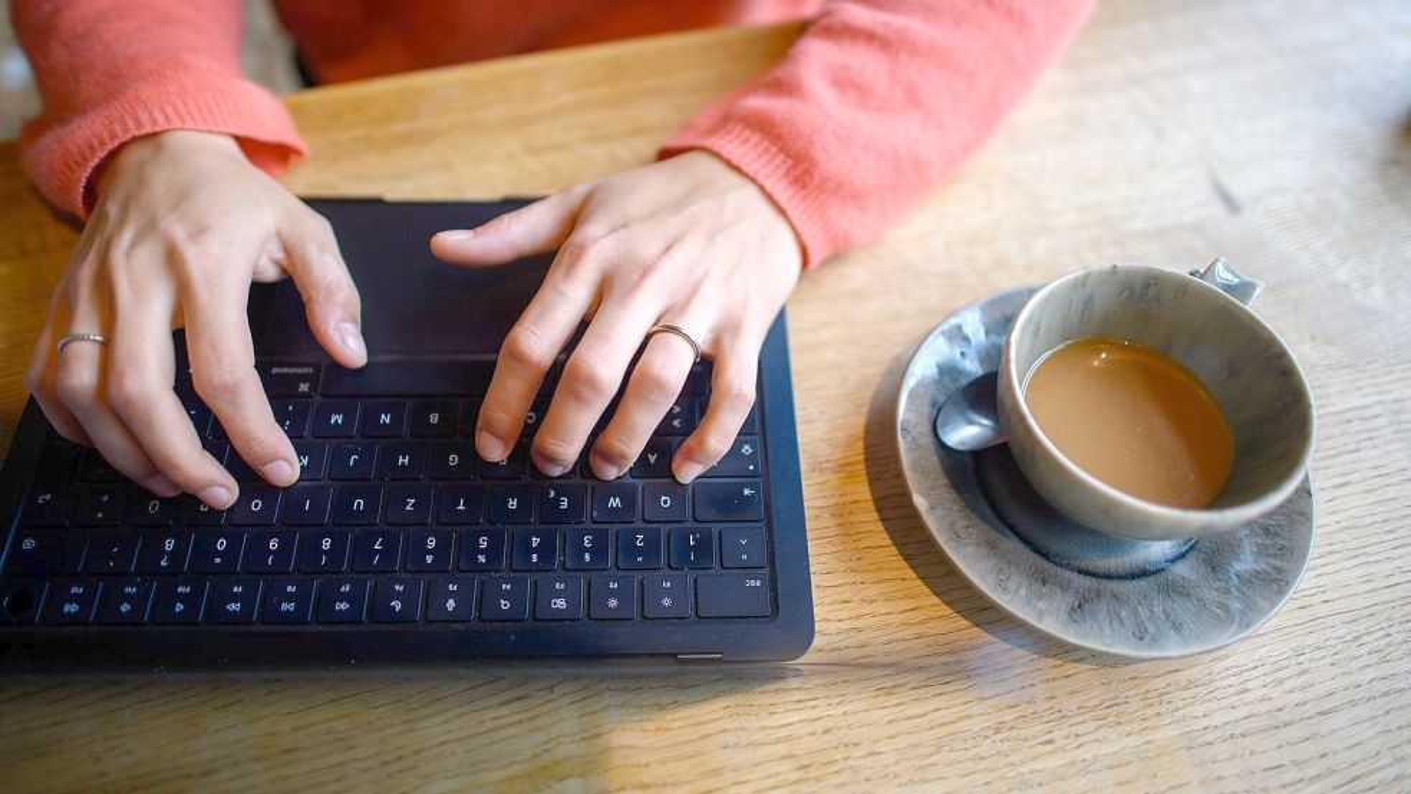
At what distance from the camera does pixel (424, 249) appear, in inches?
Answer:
around 17.5 inches
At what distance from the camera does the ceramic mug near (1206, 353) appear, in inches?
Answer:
around 14.9 inches
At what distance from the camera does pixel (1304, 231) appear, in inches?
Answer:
around 19.1 inches
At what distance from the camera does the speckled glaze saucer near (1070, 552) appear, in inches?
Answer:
around 14.8 inches
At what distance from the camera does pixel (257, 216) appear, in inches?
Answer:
around 16.8 inches
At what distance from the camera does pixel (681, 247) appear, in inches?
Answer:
around 16.9 inches
